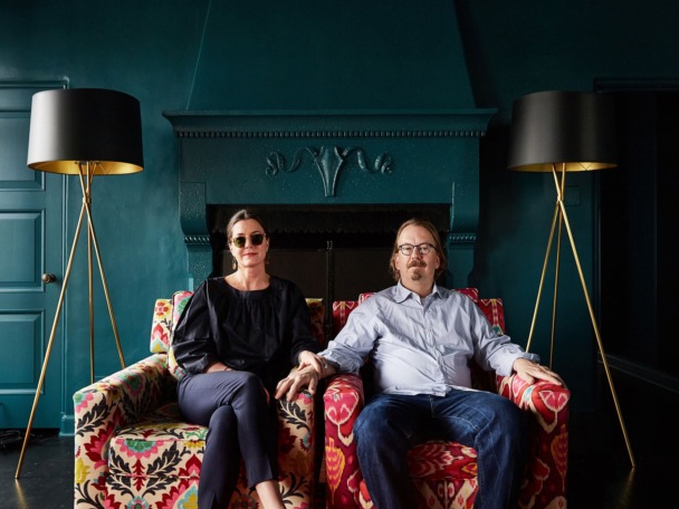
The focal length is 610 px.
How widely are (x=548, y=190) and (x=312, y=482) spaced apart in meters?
2.32

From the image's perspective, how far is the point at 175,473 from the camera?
6.57ft

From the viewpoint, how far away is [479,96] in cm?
361

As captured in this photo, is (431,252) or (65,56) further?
(65,56)

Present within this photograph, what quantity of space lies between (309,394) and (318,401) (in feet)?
0.68

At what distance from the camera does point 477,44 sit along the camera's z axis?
3.60 metres

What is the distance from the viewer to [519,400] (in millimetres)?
2089

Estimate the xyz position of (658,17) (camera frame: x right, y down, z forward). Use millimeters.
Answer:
(1883, -1401, 3580)

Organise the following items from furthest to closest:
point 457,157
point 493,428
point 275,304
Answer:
point 457,157 → point 275,304 → point 493,428

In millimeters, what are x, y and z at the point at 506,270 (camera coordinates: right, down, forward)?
(986, 96, 3591)

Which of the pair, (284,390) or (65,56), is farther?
(65,56)

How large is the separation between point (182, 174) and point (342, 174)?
881 mm

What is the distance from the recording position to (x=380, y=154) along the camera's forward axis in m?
3.40

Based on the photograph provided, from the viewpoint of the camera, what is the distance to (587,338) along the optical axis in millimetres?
3586

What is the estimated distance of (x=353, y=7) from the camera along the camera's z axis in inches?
136

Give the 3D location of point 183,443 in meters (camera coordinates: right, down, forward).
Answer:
(-0.51, 0.62, 2.01)

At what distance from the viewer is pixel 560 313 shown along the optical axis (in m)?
3.59

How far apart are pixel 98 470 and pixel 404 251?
1.35 m

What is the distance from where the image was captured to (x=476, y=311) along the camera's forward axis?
244 centimetres

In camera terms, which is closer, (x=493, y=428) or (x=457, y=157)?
(x=493, y=428)

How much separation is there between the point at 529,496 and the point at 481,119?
2.02 m

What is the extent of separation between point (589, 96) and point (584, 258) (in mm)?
1042

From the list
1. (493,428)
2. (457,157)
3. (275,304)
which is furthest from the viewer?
(457,157)
